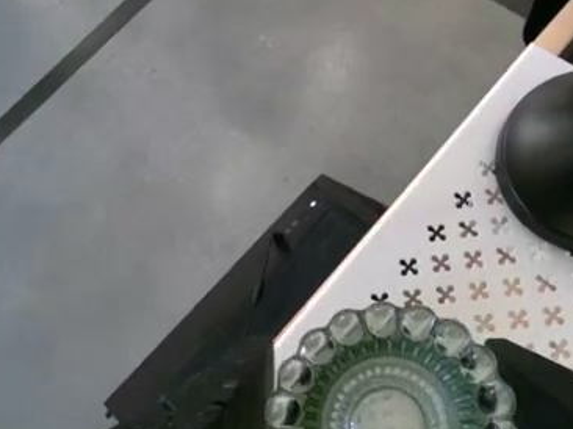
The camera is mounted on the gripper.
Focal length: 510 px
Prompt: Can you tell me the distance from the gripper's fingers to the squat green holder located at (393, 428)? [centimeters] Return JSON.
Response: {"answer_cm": 2.2}

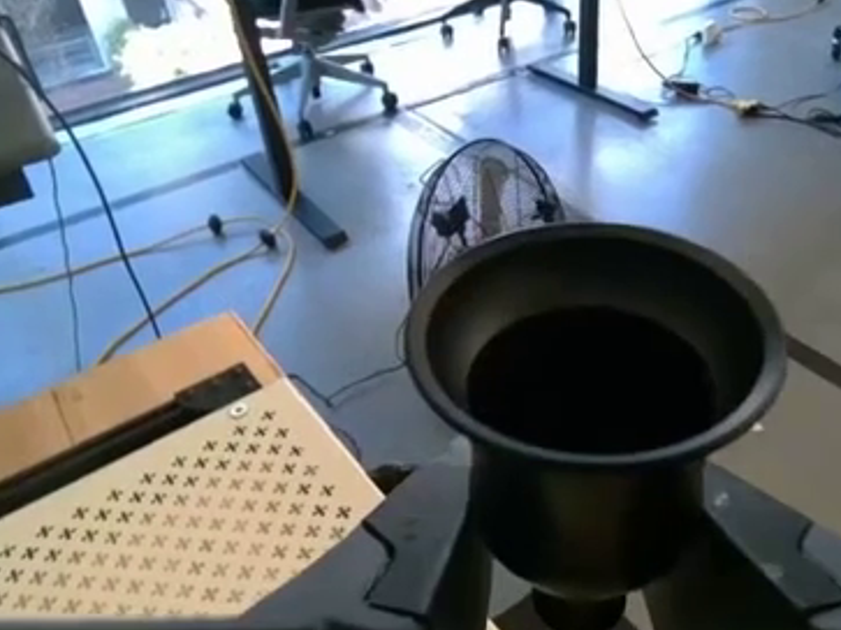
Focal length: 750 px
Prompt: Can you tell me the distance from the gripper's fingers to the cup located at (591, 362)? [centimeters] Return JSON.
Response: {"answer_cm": 1.8}

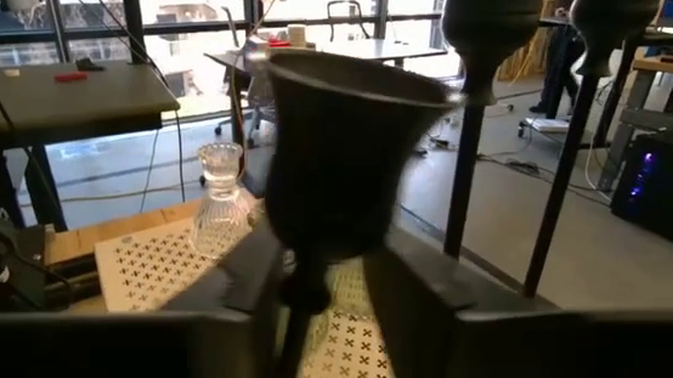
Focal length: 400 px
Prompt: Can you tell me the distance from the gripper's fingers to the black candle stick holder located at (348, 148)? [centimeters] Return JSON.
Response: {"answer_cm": 4.4}

